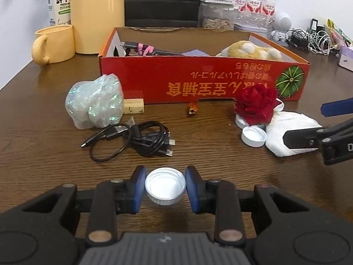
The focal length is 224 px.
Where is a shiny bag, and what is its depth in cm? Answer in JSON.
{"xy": [95, 105], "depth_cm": 22.6}
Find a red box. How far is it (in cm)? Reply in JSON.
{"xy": [204, 80], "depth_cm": 29.7}
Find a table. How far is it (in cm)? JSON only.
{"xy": [18, 156], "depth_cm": 20.9}
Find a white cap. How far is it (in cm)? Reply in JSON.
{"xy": [165, 186], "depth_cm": 14.6}
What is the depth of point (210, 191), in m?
0.11
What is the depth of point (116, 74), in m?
0.28
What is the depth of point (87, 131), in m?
0.25
